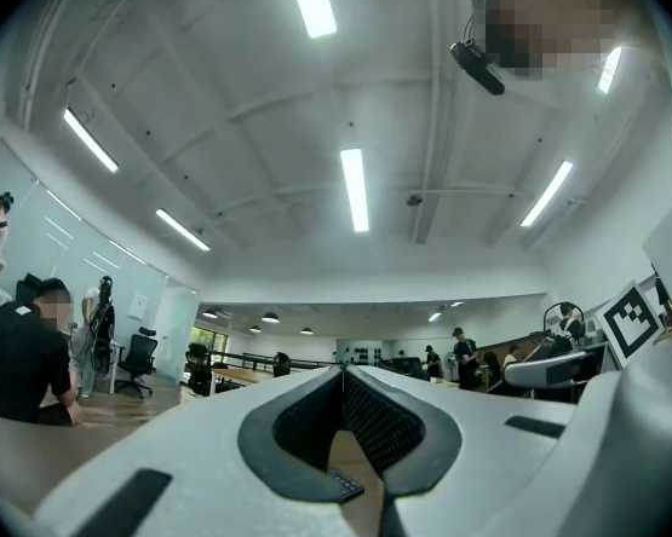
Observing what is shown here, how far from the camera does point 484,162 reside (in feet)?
6.83

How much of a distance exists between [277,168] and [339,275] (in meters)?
2.21

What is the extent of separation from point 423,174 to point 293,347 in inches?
207.07

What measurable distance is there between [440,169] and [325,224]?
2.39 metres

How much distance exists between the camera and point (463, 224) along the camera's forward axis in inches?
126.09

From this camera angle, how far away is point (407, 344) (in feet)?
16.71

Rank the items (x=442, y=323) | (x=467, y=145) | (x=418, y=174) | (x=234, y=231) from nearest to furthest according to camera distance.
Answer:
1. (x=467, y=145)
2. (x=418, y=174)
3. (x=234, y=231)
4. (x=442, y=323)

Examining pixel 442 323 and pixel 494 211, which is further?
pixel 442 323

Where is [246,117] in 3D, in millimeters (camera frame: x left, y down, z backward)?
(1214, -2070, -1973)

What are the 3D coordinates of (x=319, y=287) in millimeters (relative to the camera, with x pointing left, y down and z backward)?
(330, 366, -3550)

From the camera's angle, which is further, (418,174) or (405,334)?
(405,334)

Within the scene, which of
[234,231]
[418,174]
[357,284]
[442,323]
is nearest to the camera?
[418,174]

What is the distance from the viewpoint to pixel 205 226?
3458 millimetres

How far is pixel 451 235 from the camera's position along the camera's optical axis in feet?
11.55

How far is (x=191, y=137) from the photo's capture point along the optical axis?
6.789 feet

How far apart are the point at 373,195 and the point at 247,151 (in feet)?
7.13

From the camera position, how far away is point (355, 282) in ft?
11.29

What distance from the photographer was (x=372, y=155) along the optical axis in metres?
2.43

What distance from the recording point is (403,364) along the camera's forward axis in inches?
69.56

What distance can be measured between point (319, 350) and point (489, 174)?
5539 millimetres

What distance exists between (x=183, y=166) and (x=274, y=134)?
1.84 meters

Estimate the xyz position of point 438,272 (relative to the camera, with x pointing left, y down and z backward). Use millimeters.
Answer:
(-1938, 68, -3197)
